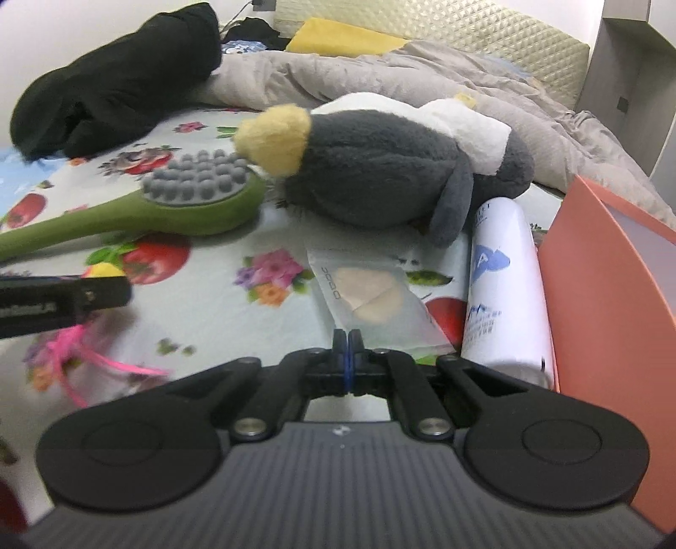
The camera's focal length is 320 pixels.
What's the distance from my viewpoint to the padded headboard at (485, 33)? I'd estimate 123.5 cm.
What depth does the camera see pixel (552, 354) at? It's 16.9 cm away.
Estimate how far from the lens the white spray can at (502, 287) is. It's roughly 19.1 cm from the lens.
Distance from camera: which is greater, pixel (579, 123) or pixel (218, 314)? The more distant is pixel (579, 123).
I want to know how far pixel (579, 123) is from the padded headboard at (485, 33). About 92.7 cm apart.
